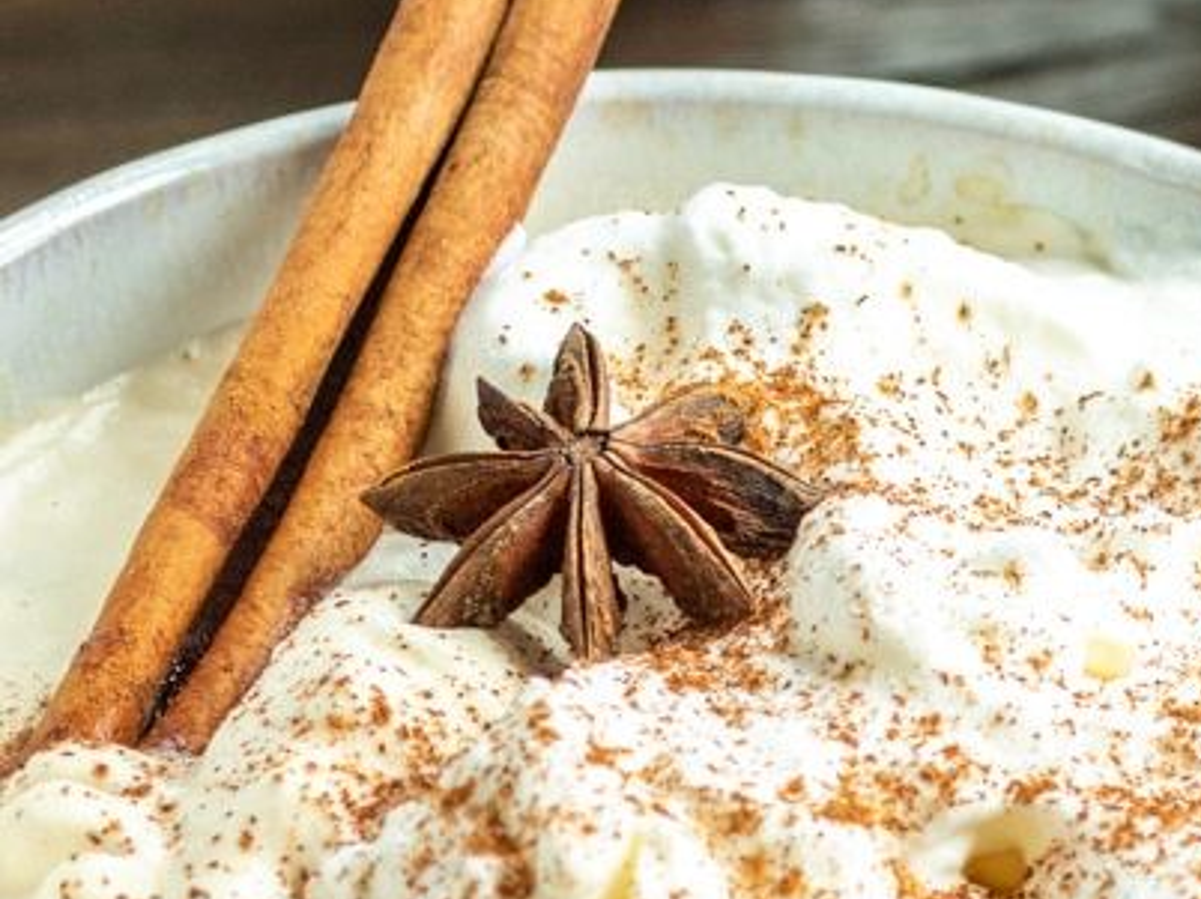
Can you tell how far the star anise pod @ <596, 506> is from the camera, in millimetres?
~309 mm
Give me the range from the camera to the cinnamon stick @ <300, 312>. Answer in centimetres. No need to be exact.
~33 cm
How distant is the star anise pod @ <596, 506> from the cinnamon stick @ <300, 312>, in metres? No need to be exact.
~0.03 m
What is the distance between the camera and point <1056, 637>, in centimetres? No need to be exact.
~30 cm
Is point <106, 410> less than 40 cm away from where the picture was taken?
yes
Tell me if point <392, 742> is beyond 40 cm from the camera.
no
